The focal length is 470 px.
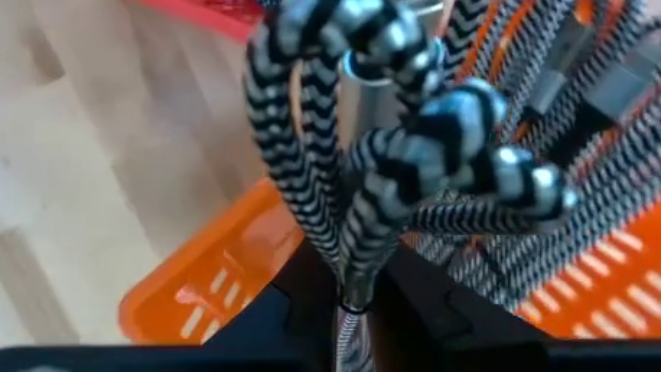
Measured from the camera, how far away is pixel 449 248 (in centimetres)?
10.4

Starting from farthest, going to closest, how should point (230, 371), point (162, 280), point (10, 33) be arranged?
point (10, 33) > point (162, 280) > point (230, 371)

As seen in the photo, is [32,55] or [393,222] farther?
[32,55]

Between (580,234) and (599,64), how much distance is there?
0.115 feet

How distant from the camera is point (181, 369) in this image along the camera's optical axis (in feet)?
0.113

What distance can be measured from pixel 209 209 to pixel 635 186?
132 mm

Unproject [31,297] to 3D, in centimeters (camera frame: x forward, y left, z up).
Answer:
(18.0, 11.7, -4.4)

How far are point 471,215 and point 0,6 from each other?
0.175 metres

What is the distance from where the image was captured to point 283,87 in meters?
0.060

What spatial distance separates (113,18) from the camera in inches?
6.32

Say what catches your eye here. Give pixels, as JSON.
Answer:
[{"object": "black-and-white braided cable", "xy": [390, 159]}]

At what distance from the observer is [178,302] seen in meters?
0.126

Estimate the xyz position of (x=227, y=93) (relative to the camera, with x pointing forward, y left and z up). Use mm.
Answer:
(166, 37, 33)

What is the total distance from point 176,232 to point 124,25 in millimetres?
77

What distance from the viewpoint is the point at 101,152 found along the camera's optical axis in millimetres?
169

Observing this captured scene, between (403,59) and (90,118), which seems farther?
(90,118)

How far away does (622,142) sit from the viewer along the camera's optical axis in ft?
0.307

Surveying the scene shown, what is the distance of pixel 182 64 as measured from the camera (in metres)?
0.164
